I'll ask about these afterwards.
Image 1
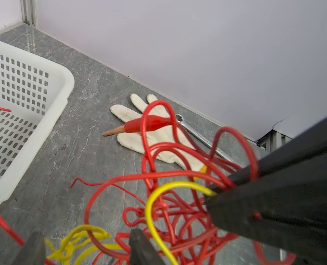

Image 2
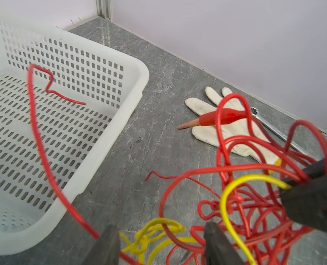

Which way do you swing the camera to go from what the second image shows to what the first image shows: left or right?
right
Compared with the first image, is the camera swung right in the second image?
no
